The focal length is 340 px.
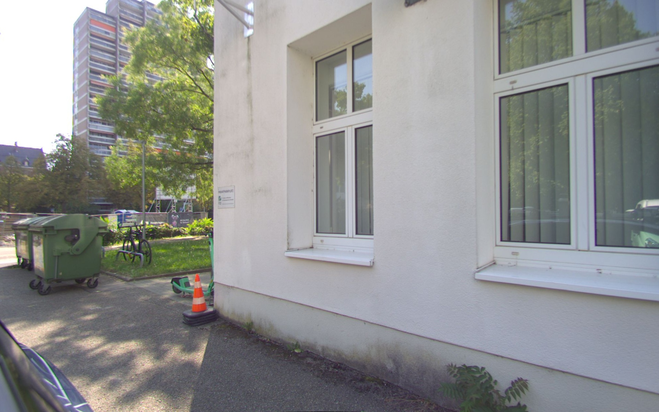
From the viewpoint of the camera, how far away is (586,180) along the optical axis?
9.03 ft

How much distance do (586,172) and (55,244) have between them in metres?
7.81

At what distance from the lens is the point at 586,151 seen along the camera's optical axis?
2326 millimetres

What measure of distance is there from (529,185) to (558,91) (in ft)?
3.02

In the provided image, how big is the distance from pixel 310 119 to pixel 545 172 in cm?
243

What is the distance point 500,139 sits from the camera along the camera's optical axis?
2637 millimetres

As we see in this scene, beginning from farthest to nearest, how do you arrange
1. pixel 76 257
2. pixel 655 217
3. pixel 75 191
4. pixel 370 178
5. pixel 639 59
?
pixel 75 191
pixel 76 257
pixel 370 178
pixel 655 217
pixel 639 59

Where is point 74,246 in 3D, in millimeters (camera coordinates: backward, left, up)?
(-6380, 4656, -754)

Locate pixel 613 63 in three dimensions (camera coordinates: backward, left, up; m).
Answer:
(-2.23, -1.88, 0.90)

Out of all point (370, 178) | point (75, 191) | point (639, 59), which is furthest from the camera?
point (75, 191)

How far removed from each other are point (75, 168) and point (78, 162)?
2.94 feet

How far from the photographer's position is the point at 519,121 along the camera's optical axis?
2.88 m

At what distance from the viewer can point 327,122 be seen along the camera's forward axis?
3925 millimetres

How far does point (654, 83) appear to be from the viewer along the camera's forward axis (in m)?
2.51

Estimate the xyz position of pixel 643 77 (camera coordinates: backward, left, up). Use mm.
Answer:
(-2532, -2361, 914)

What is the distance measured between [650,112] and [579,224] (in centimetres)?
90

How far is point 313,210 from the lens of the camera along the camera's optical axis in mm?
4046

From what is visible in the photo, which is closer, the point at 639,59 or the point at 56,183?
the point at 639,59

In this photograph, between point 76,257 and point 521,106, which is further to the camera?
point 76,257

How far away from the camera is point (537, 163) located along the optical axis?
2.87 metres

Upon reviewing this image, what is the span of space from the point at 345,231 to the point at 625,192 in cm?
233

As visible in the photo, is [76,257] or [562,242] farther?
[76,257]

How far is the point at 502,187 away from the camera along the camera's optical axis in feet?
8.54
